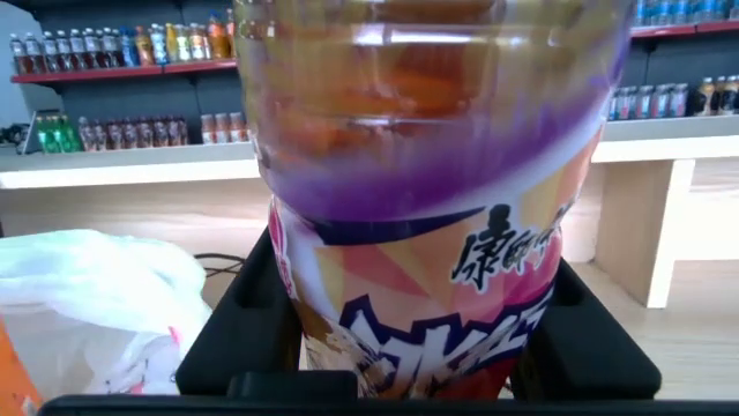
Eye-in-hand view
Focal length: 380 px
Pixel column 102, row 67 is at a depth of 159.8 cm.
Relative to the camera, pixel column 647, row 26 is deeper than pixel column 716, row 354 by 121.8 cm.
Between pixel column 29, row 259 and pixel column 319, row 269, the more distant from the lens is pixel column 29, row 259.
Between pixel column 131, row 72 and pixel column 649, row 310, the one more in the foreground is pixel column 649, row 310.
